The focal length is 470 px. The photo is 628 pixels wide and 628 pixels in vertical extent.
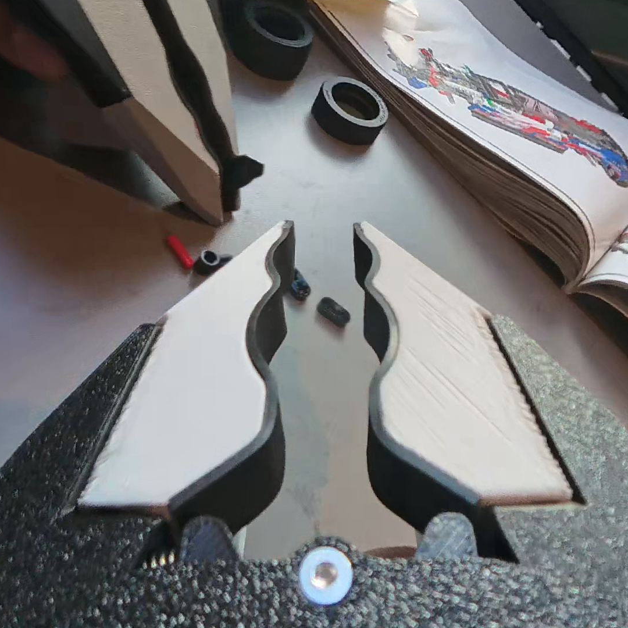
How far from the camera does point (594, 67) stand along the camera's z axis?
1.599 ft

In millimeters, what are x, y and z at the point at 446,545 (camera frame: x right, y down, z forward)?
(16, 28, 60)

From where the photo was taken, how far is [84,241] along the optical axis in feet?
0.578

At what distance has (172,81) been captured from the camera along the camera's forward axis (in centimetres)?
15.8

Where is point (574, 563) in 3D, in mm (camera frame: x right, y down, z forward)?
(32, 29, 58)

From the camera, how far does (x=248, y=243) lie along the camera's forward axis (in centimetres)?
20.3

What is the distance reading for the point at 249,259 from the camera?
11.5 centimetres

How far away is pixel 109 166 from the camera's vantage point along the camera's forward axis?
19.4 centimetres

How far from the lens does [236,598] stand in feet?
0.173

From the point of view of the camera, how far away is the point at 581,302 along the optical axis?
0.273 meters

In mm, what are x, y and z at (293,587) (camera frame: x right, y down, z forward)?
(-2, 29, 53)

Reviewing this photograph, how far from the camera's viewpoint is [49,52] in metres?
0.143
